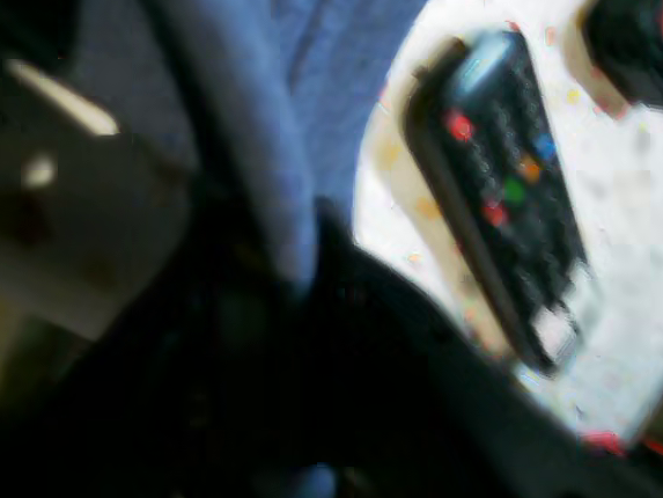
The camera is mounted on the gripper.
point 374,204 z-depth (cm) ... 20.6
the remote control at 507,197 camera range (cm) ... 22.6
d(point 648,262, the remote control at 507,197) (cm) ... 19.8
